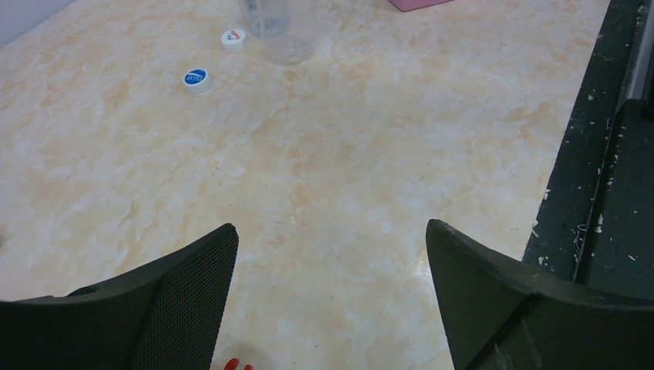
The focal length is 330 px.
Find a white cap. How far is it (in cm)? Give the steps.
Location: (234, 38)
Endpoints: (221, 40), (247, 40)
Span in pixels = 247 - 221 = 26 px
Real span ~ 3.1 cm
Depth = focal length * real span / span in pixels = 330 * 3.1 / 26 = 39.3 cm
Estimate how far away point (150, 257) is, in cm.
27.3
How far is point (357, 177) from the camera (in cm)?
29.4
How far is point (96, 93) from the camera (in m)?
0.396
